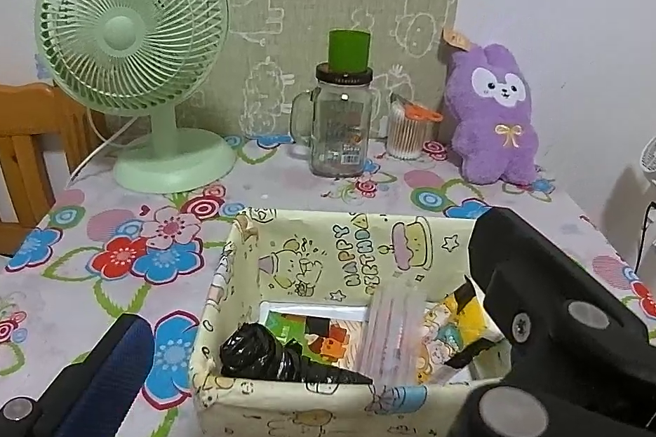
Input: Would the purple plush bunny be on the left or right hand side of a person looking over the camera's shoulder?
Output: Right
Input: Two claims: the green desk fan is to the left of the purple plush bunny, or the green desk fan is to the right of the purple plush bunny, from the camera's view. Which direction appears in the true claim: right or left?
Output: Left
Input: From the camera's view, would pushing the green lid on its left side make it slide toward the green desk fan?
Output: No
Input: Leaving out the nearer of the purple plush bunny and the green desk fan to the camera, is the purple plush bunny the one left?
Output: Yes
